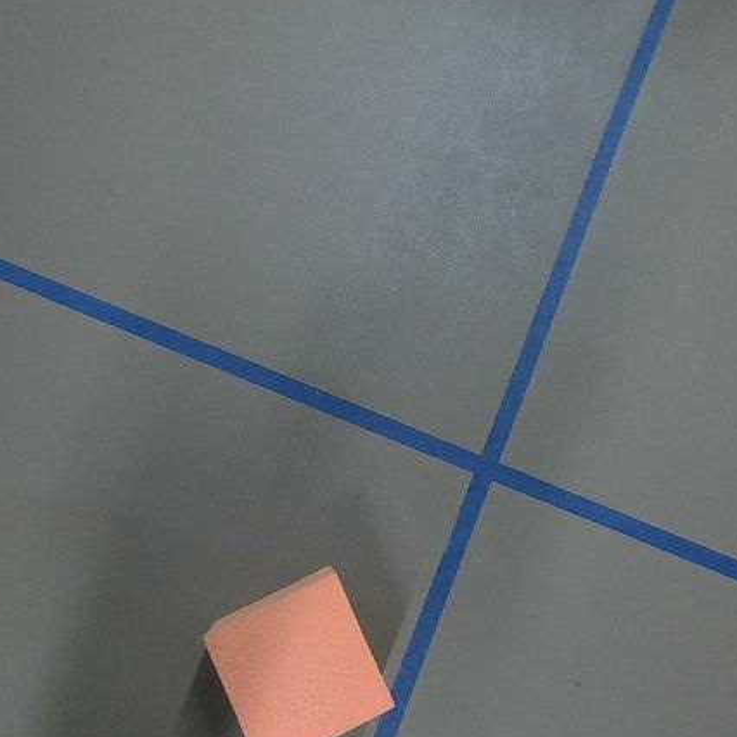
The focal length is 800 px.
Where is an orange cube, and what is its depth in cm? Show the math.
Position in the image: (296, 668)
Edge pixels: (230, 702), (364, 636)
Size in the image = sqrt((364 - 230)**2 + (702 - 636)**2) = 149 px
Actual size ~ 6.0 cm
Distance from the camera = focal length * actual size / size in the image = 800 * 6.0 / 149 = 32.2 cm
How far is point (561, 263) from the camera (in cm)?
43.4
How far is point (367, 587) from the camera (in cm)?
39.7
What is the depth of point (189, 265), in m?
0.41
